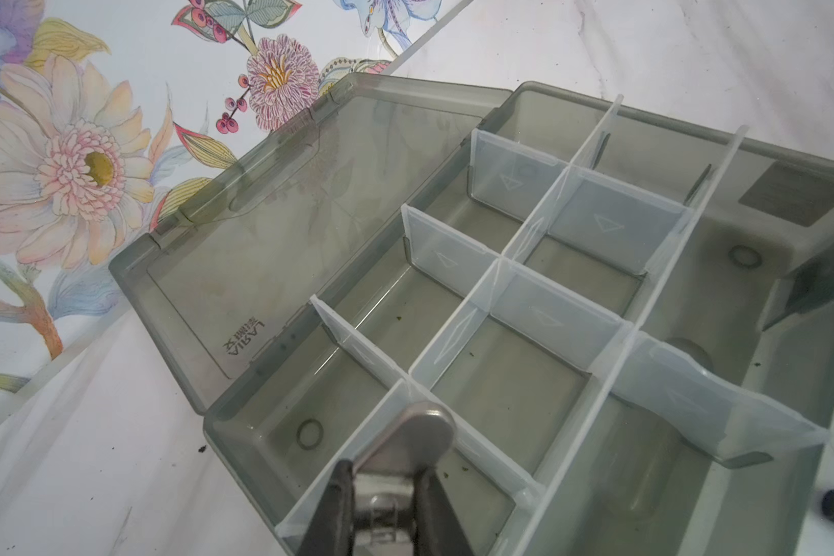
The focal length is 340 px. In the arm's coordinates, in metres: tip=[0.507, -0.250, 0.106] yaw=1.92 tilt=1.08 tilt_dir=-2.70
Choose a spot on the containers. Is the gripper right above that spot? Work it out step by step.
Containers: pixel (239, 412)
Going straight down, the gripper lands at: (381, 482)
Offset right in the picture: about -0.084 m
Offset up in the picture: about 0.040 m
Picture right, in the arm's axes = (cos(yaw), sin(yaw)) = (cos(1.92), sin(1.92)) = (-0.342, 0.940)
Picture up, in the arm's axes = (-sin(yaw), cos(yaw)) = (-0.940, -0.342)
Move = offset right * picture right + offset up * picture up = -0.084 * (-0.342, 0.940) + 0.040 * (-0.940, -0.342) = (-0.009, -0.093) m
Target = tip + move = (0.507, -0.250) + (-0.009, -0.093) = (0.498, -0.343) m
Length of the move = sqrt((-0.009)^2 + (-0.093)^2) = 0.093 m
Lined up (within 0.02 m)? 0.093 >= 0.02, so no
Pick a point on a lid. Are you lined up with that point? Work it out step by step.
Lid: pixel (271, 227)
Going straight down, the gripper lands at: (381, 482)
Offset right in the picture: about -0.109 m
Offset up in the picture: about 0.192 m
Picture right, in the arm's axes = (cos(yaw), sin(yaw)) = (cos(1.92), sin(1.92)) = (-0.342, 0.940)
Picture up, in the arm's axes = (-sin(yaw), cos(yaw)) = (-0.940, -0.342)
Move = offset right * picture right + offset up * picture up = -0.109 * (-0.342, 0.940) + 0.192 * (-0.940, -0.342) = (-0.143, -0.168) m
Target = tip + move = (0.507, -0.250) + (-0.143, -0.168) = (0.364, -0.418) m
Length of the move = sqrt((-0.143)^2 + (-0.168)^2) = 0.221 m
Lined up (within 0.02 m)? 0.221 >= 0.02, so no
